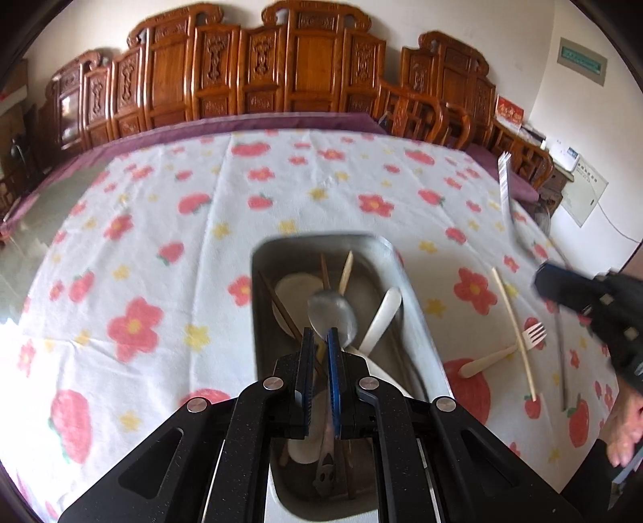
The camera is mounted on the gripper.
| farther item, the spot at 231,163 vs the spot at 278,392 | the spot at 231,163 |
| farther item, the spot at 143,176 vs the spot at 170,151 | the spot at 170,151 |
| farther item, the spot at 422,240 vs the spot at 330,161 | the spot at 330,161 |
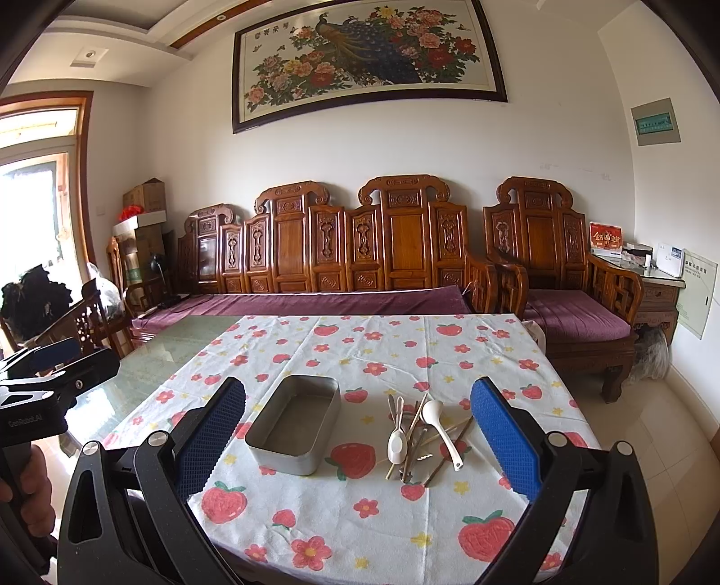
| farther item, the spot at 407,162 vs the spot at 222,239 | the spot at 222,239 |
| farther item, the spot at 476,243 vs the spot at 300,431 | the spot at 476,243 |
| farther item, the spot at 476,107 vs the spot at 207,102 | the spot at 207,102 |
